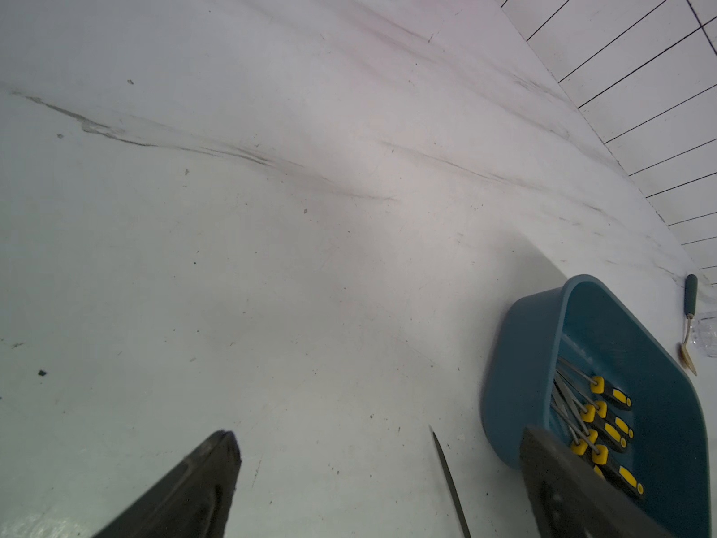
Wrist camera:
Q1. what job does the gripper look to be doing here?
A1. It seems to be sorting thin hand tools into a bin.

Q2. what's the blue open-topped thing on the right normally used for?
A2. holding or storing small items

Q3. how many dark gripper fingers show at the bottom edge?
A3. Two gripper fingers are visible.

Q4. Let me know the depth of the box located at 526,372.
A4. About 22.1 cm.

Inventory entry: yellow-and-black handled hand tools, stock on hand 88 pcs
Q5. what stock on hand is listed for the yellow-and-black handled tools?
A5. 88 pcs

